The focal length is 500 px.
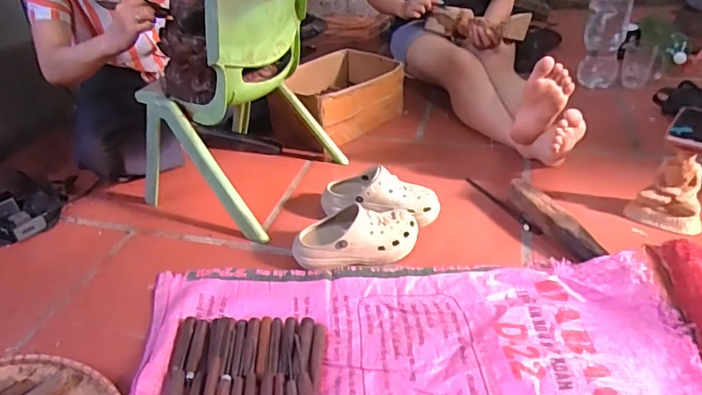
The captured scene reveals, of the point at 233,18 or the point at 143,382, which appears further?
the point at 233,18

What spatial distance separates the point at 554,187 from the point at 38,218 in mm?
1149

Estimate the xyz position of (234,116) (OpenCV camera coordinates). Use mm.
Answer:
(-317, -219, 1336)

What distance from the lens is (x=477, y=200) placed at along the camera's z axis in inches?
43.46

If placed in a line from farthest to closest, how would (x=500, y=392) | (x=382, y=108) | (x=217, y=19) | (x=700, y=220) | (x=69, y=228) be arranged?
(x=382, y=108) → (x=69, y=228) → (x=700, y=220) → (x=217, y=19) → (x=500, y=392)

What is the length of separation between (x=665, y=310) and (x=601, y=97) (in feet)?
2.909

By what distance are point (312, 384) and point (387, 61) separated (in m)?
0.997

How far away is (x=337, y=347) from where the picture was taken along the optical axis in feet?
2.515

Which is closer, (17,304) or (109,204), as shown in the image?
(17,304)

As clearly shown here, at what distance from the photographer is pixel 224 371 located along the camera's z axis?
723mm

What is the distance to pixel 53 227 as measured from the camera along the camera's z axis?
1.089 metres

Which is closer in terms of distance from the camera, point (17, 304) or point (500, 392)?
point (500, 392)

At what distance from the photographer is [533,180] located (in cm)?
116.3

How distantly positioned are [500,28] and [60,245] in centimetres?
128.2

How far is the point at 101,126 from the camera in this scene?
117.1 centimetres

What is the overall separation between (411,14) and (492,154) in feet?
1.997

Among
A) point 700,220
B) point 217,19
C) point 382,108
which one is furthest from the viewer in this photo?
point 382,108

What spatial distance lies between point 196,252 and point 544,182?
76.5 cm

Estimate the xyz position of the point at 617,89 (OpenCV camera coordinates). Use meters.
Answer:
(0.763, -0.312, 1.538)

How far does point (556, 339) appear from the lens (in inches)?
30.18

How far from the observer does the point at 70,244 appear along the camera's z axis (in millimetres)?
1023

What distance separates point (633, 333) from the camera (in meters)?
0.781

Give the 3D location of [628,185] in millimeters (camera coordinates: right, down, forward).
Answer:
(577, -26, 1116)
